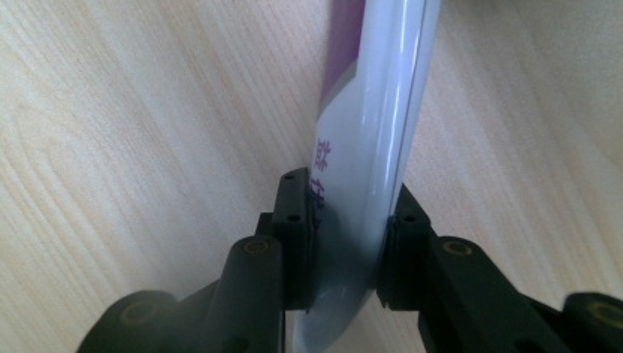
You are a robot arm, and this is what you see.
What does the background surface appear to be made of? Light-coloured wood or wood laminate
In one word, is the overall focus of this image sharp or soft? Soft
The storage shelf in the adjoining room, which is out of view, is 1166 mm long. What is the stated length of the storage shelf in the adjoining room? The storage shelf is stated to be 1166 mm long.
Camera-to-tube at (x=374, y=132) range? around 7.0 cm
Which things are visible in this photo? A white and purple tube, a black two-fingered gripper and a pale wood-grain surface are visible.
